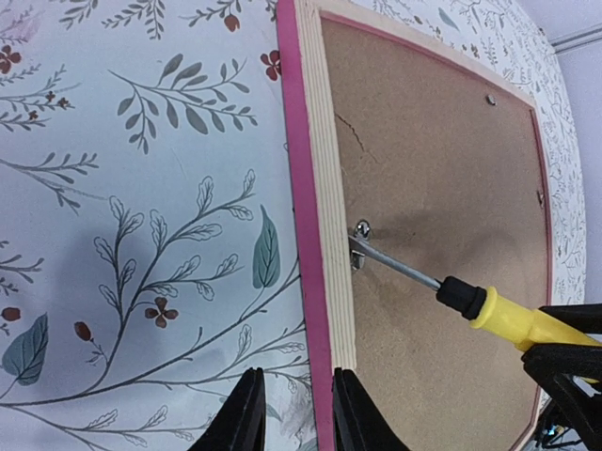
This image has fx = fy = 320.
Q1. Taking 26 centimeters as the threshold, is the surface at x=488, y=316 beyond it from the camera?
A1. no

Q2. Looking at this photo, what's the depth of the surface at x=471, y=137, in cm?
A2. It's roughly 20.5 centimeters from the lens.

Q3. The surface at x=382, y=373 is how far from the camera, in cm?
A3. The camera is 15.2 centimeters from the surface at x=382, y=373.

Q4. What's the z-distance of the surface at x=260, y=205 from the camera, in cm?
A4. The surface at x=260, y=205 sits about 13.8 centimeters away.

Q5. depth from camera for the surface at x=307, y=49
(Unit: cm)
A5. 13.1 centimeters or so.

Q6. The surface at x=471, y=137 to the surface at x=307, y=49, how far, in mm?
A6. roughly 144 millimeters

